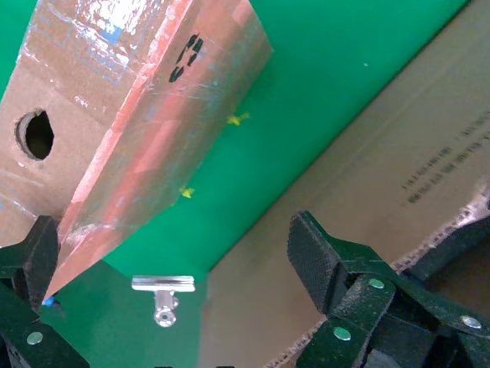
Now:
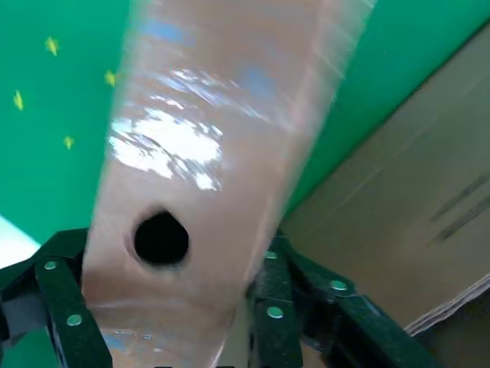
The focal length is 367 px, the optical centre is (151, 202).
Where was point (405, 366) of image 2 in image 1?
on the gripper
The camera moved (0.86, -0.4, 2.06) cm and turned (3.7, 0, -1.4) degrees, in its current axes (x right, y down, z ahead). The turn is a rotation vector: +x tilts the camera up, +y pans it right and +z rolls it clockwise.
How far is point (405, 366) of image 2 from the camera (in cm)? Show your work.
Same point in image 1: it moves with the camera, so can't triangulate
Depth by eye ~ 7.6 cm
